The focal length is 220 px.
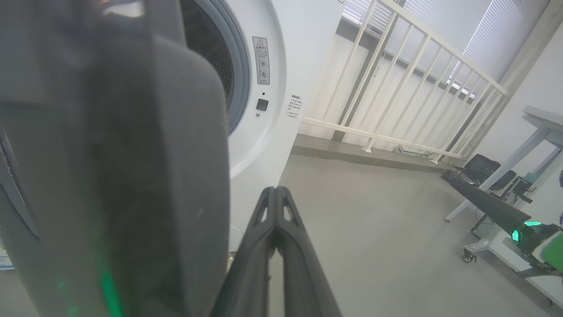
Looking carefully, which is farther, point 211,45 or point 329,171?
point 329,171

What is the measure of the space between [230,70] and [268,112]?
11.1 centimetres

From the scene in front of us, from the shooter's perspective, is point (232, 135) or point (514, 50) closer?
point (232, 135)

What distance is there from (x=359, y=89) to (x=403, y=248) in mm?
933

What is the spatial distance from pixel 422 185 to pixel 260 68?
1.623 m

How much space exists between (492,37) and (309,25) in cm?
190.7

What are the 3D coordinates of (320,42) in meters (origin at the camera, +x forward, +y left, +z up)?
(0.396, -0.074, 0.205)

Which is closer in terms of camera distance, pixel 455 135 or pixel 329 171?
pixel 329 171

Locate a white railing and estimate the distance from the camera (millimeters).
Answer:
(395, 88), 1417 millimeters

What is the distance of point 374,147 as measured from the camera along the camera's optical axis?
65.19 inches

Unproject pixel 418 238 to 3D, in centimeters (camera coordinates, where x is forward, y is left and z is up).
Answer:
(99.5, -64.2, -39.2)

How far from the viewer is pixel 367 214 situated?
3.445ft

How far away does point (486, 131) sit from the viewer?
1.863 metres

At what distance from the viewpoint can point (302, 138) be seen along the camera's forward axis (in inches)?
58.80

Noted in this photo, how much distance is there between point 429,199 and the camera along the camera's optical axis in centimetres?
139.6

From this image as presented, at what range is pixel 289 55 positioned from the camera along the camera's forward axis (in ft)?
1.275

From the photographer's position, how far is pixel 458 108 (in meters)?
1.679

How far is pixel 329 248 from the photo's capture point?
30.82 inches
